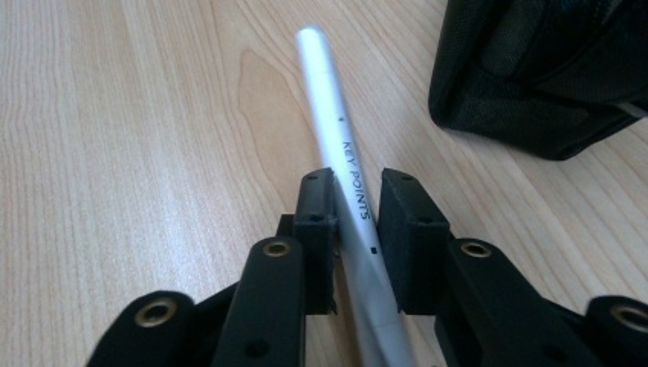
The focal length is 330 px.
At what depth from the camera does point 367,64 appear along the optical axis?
0.145m

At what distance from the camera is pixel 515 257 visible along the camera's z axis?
10.8 cm

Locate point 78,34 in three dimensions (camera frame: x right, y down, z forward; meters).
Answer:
(-0.114, -0.070, 0.154)

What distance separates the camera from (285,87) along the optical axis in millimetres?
139

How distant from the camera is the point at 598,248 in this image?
0.359 feet

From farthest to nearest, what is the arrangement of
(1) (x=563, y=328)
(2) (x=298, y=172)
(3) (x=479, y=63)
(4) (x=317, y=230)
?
(2) (x=298, y=172) > (3) (x=479, y=63) > (4) (x=317, y=230) > (1) (x=563, y=328)

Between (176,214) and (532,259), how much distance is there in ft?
0.396

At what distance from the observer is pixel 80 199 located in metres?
0.117

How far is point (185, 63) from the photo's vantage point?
0.478ft

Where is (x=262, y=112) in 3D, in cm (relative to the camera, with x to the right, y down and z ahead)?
(-2.4, -2.9, 13.4)

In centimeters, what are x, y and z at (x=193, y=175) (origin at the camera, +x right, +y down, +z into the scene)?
(-4.7, -0.3, 12.2)

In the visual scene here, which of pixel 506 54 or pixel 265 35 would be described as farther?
pixel 265 35

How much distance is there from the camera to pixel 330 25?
0.156m

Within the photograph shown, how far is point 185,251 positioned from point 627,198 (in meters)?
0.155

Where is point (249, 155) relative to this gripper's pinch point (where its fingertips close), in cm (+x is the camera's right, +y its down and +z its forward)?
(-3.6, -1.9, 1.3)

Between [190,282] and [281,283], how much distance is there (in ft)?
0.188

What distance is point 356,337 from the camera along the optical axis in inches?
3.44

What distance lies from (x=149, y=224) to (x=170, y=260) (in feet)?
0.052

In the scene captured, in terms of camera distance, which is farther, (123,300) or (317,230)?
(123,300)

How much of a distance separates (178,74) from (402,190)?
11.2 centimetres

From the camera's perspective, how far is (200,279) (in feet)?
0.346

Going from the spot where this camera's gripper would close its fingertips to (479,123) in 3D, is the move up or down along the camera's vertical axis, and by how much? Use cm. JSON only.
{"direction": "up", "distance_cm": 3.0}

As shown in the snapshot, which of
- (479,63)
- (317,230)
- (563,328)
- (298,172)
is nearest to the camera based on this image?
(563,328)

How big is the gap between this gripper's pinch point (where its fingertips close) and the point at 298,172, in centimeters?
2.4

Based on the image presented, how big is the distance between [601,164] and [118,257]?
175 millimetres

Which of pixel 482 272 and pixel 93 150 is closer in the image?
pixel 482 272

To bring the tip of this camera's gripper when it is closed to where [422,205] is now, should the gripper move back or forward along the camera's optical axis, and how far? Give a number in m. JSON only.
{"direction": "back", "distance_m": 0.034}
